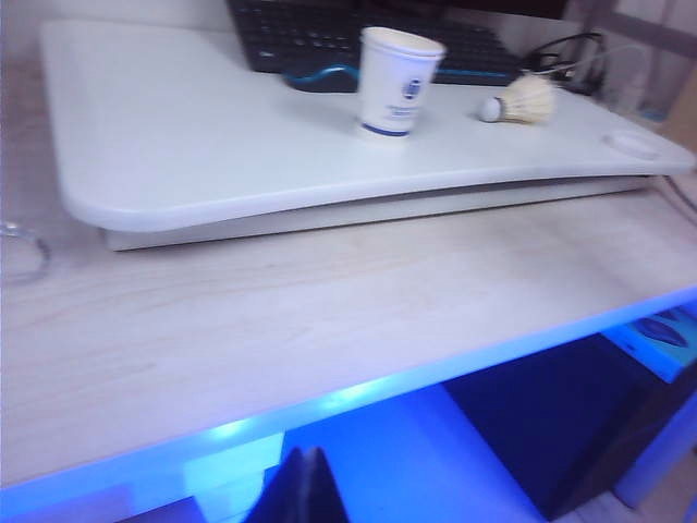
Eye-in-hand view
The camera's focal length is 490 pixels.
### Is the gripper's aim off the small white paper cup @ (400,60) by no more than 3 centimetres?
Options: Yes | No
No

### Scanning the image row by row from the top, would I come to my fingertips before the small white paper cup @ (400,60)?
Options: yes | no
no

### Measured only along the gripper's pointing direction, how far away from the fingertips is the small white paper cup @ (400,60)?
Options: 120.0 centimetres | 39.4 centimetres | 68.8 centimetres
39.4 centimetres

